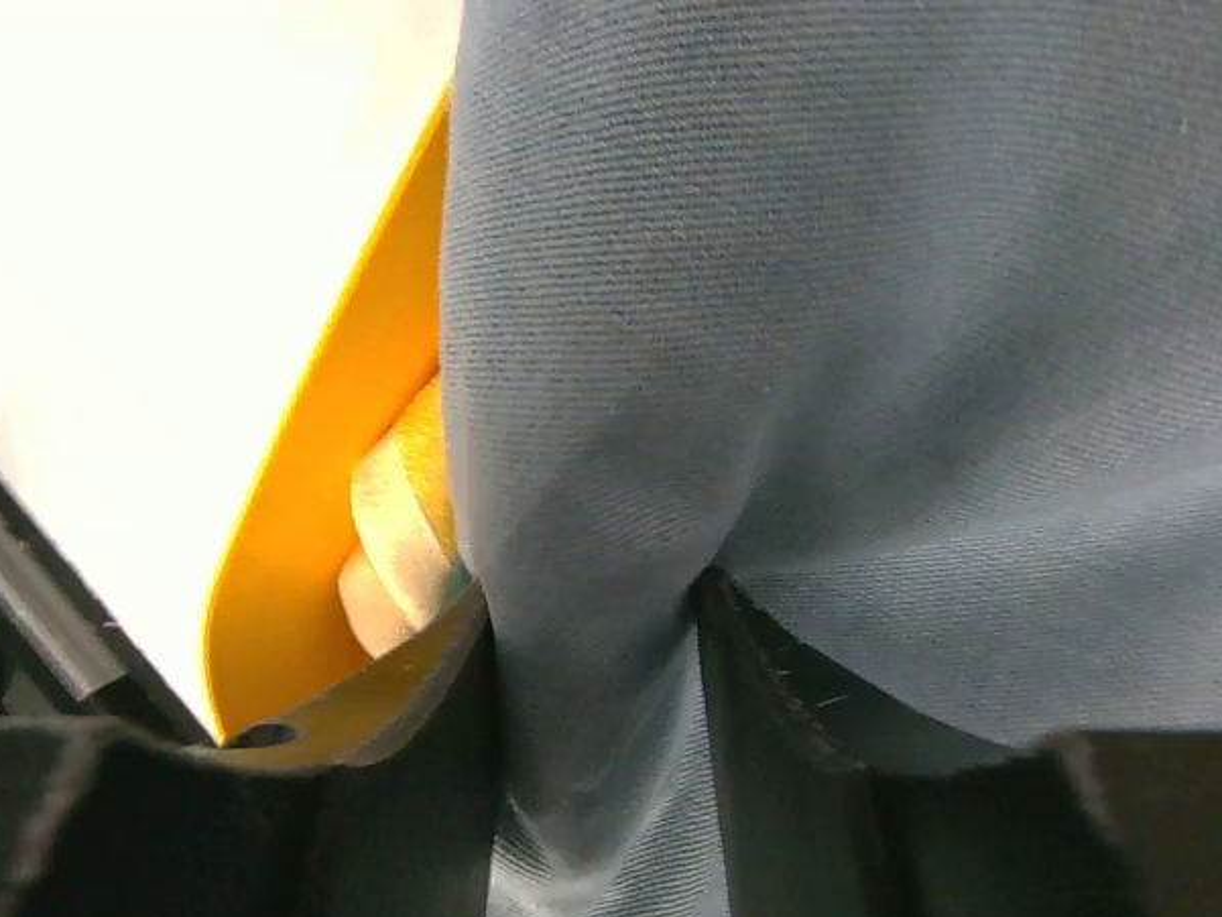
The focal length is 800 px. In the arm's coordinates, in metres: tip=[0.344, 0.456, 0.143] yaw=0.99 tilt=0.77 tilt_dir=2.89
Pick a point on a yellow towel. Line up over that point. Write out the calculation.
Yellow towel: at (393, 578)
Spot straight below the gripper: (605, 565)
Offset right in the image ~ -0.064 m
Offset up in the image ~ -0.017 m
Image right, in the arm's axes = (cos(yaw), sin(yaw)) = (cos(0.99), sin(0.99)) = (0.549, 0.836)
Image up, in the arm's axes = (-sin(yaw), cos(yaw)) = (-0.836, 0.549)
Move = offset right * image right + offset up * image up = -0.064 * (0.549, 0.836) + (-0.017) * (-0.836, 0.549) = (-0.021, -0.063) m
New position = tip + move = (0.344, 0.456) + (-0.021, -0.063) = (0.323, 0.393) m
Length of the move = sqrt((-0.021)**2 + (-0.063)**2) = 0.066 m
Lined up before the move (within 0.02 m)? 0.066 >= 0.02, so no
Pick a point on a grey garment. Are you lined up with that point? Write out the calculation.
Grey garment: at (844, 303)
Spot straight below the gripper: (605, 565)
Offset right in the image ~ 0.041 m
Offset up in the image ~ 0.046 m
Image right, in the arm's axes = (cos(yaw), sin(yaw)) = (cos(0.99), sin(0.99)) = (0.549, 0.836)
Image up, in the arm's axes = (-sin(yaw), cos(yaw)) = (-0.836, 0.549)
Move = offset right * image right + offset up * image up = 0.041 * (0.549, 0.836) + 0.046 * (-0.836, 0.549) = (-0.016, 0.060) m
New position = tip + move = (0.344, 0.456) + (-0.016, 0.060) = (0.328, 0.516) m
Length of the move = sqrt((-0.016)**2 + 0.060**2) = 0.062 m
Lined up (within 0.02 m)? 0.062 >= 0.02, so no
